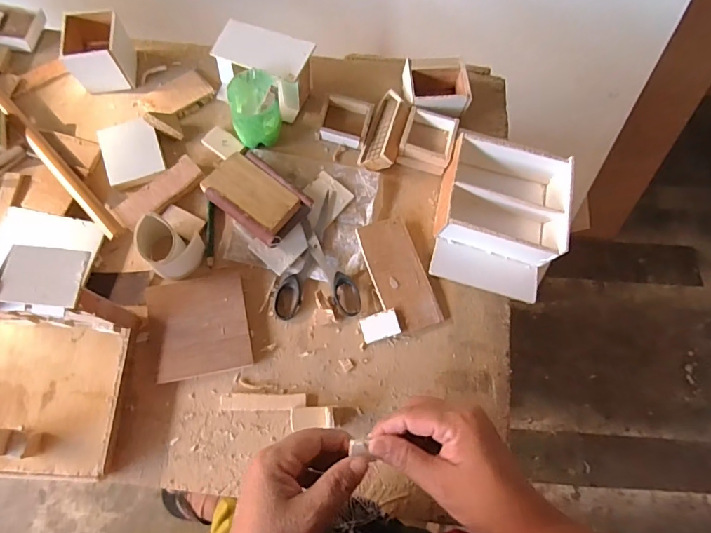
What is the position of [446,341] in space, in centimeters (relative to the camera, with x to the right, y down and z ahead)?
(9.5, 8.0, 47.3)

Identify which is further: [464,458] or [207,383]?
[207,383]

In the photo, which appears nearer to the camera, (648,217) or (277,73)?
(277,73)

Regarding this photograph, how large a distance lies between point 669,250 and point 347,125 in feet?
4.77

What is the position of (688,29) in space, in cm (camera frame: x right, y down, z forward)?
(84.9, -61.1, 119.9)

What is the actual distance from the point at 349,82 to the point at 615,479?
4.299ft

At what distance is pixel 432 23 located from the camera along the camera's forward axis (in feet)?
3.01

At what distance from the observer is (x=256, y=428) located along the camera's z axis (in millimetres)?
423

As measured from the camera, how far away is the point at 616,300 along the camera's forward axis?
1.44m

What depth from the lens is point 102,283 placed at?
442mm

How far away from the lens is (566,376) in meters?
1.35

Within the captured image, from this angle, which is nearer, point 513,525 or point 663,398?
point 513,525

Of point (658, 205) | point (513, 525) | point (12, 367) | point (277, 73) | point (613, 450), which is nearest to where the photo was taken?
point (513, 525)

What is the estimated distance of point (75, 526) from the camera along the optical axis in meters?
1.06

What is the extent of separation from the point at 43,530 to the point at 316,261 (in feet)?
3.85

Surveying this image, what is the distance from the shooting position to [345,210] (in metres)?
0.51

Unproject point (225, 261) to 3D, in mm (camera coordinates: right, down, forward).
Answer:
(-147, -5, 472)

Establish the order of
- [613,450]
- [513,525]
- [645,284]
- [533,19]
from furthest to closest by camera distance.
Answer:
[645,284] > [613,450] > [533,19] > [513,525]

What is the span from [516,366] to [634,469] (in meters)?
0.41

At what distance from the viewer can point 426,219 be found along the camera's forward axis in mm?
520

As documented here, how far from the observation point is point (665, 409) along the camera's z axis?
4.468 ft

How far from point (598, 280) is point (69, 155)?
157.5 cm

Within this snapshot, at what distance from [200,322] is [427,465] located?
257mm
